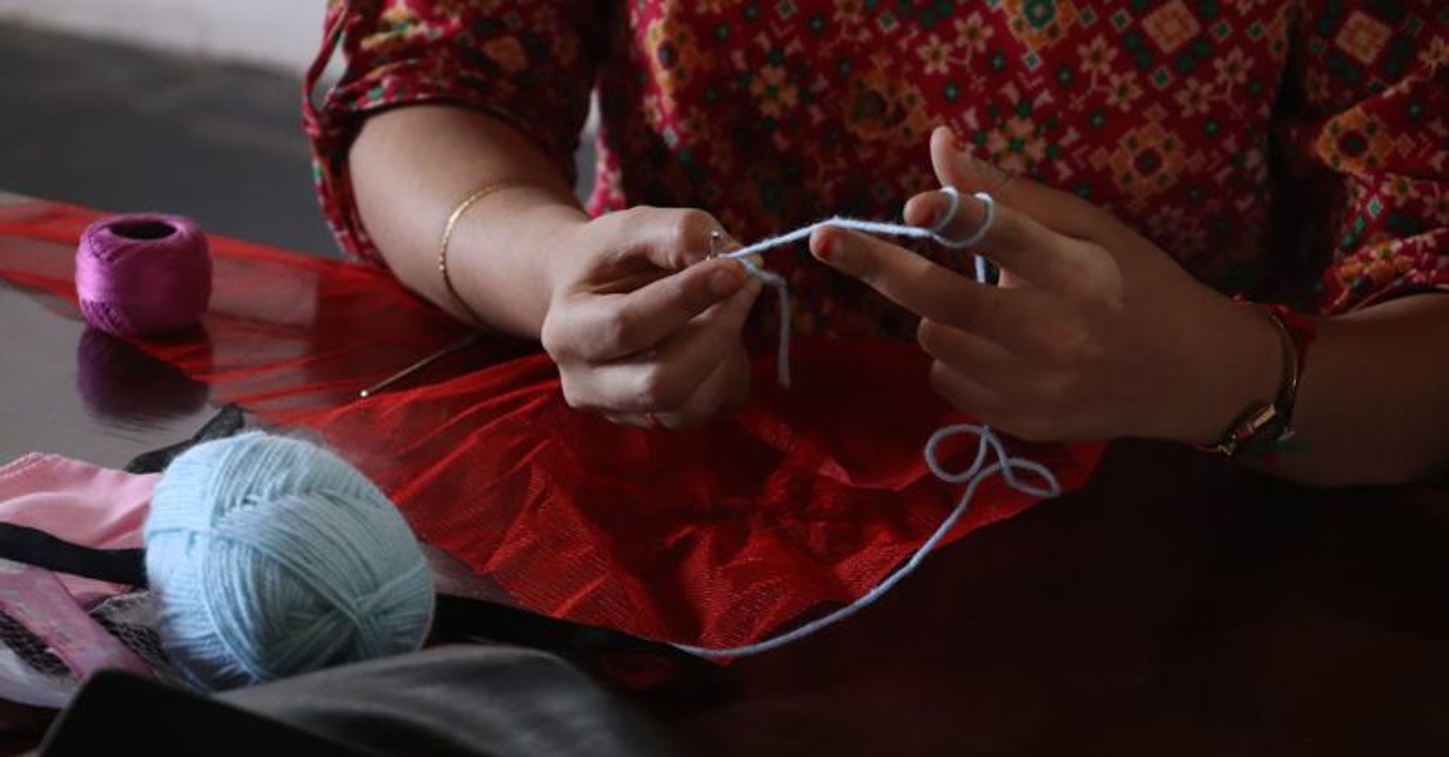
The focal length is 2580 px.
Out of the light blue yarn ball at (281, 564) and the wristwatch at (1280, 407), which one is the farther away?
wristwatch
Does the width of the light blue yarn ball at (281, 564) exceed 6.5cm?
yes
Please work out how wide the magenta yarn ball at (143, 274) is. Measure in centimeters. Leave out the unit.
5.4
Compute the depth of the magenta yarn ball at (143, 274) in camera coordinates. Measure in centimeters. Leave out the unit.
101.2
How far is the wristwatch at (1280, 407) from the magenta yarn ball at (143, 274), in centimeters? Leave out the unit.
44.0
